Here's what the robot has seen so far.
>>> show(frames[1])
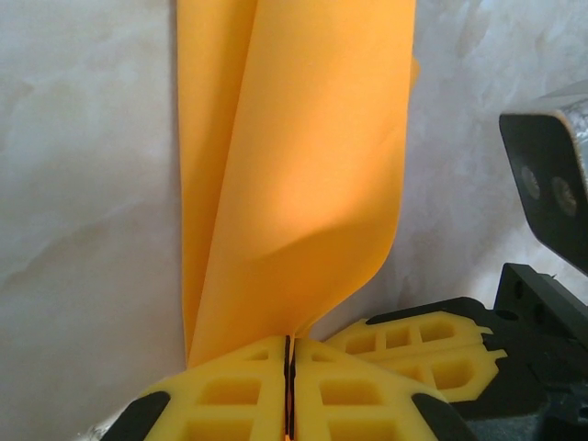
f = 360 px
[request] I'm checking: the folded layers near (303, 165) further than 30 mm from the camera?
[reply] yes
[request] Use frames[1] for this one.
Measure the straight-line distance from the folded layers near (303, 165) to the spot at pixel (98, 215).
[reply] 47 mm
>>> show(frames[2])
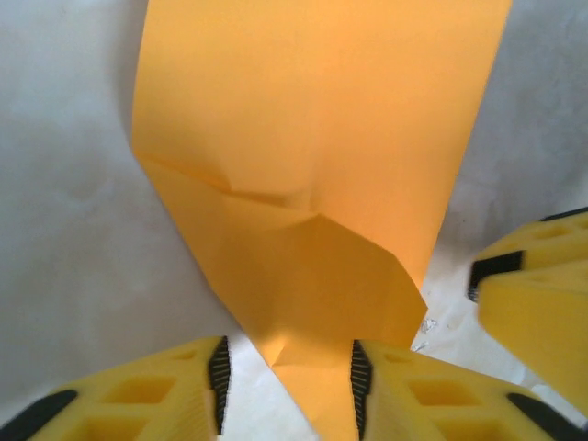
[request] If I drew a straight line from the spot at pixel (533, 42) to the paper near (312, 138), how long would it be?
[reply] 121 mm
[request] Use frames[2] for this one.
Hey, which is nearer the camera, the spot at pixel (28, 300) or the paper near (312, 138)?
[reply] the spot at pixel (28, 300)
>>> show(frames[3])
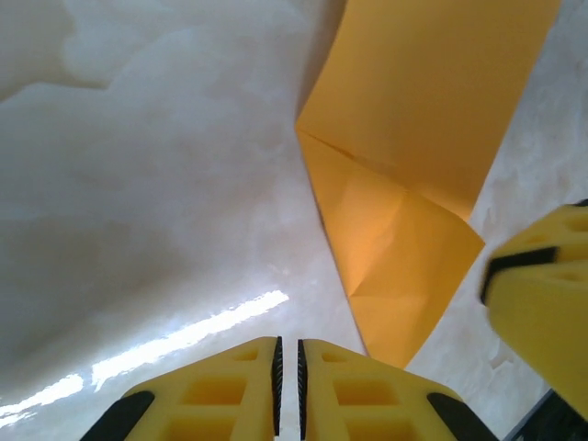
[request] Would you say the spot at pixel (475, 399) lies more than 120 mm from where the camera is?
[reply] yes
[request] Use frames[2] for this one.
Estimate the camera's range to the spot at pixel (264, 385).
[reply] 118 mm
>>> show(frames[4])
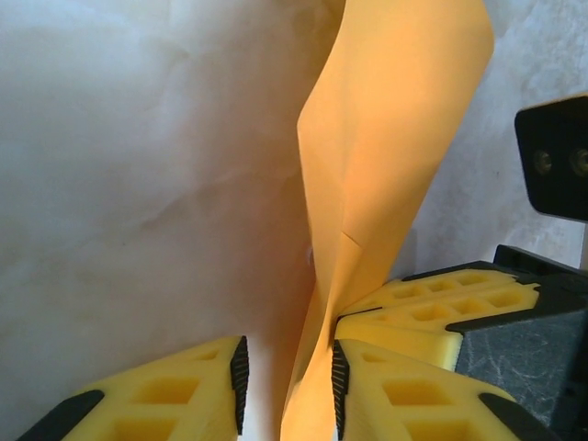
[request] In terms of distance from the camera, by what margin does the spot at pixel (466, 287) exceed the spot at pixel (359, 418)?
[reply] 63 mm
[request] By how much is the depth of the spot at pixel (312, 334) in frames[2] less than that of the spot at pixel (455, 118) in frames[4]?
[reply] 26 mm
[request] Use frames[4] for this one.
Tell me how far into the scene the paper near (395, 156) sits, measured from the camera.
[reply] 129 mm
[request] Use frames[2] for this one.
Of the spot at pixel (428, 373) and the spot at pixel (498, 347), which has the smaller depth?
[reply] the spot at pixel (428, 373)
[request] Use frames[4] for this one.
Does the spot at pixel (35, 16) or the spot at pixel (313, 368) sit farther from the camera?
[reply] the spot at pixel (313, 368)
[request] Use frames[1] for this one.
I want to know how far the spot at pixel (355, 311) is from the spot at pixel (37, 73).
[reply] 117 mm
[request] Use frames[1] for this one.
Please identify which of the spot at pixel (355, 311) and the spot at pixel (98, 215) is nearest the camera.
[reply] the spot at pixel (98, 215)
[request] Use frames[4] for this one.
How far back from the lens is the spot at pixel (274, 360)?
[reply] 111 mm
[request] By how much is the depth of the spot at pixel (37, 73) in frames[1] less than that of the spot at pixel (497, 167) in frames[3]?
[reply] 148 mm
